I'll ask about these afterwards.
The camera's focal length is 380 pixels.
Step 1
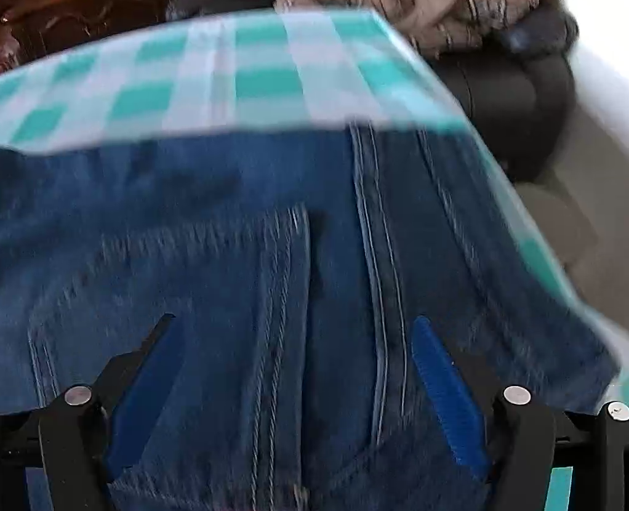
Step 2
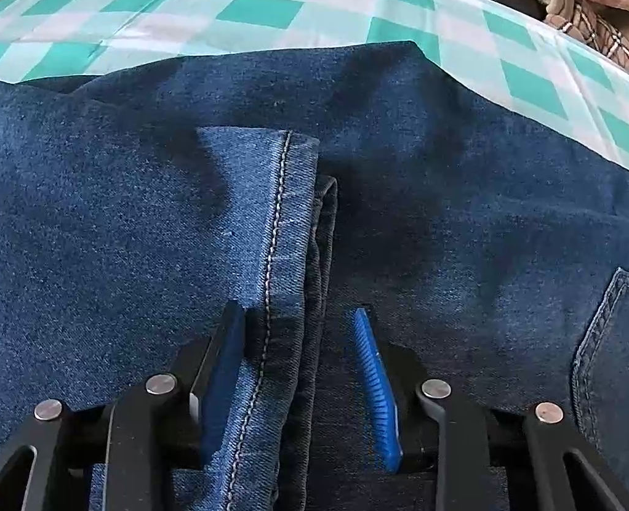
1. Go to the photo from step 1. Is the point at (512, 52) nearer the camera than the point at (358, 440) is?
No
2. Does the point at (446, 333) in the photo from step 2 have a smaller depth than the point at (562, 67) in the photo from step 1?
Yes
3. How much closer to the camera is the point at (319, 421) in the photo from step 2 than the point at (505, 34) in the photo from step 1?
20.6 inches
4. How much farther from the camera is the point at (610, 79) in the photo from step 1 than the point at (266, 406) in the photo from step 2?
18.9 inches
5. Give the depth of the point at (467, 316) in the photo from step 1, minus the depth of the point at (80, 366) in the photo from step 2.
1.9 inches
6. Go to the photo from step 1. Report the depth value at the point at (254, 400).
5.4 inches
